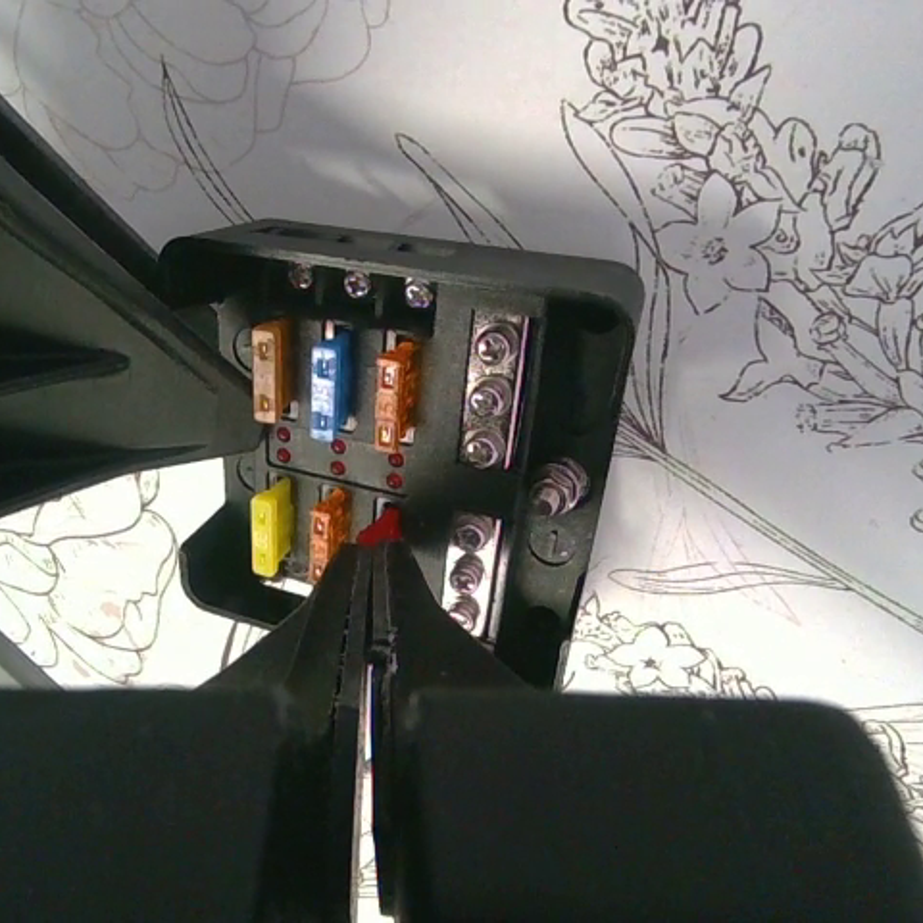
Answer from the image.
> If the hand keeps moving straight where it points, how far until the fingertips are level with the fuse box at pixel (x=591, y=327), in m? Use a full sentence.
Along where the gripper points, the separation between its tips and the fuse box at pixel (x=591, y=327) is 0.017m.
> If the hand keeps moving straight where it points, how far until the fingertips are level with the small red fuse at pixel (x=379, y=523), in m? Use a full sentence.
Along where the gripper points, the separation between its tips and the small red fuse at pixel (x=379, y=523) is 0.007m.
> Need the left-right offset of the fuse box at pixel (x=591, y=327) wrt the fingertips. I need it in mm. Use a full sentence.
The side offset from the fingertips to the fuse box at pixel (x=591, y=327) works out to 41mm to the right.
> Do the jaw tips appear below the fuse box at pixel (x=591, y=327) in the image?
Yes.
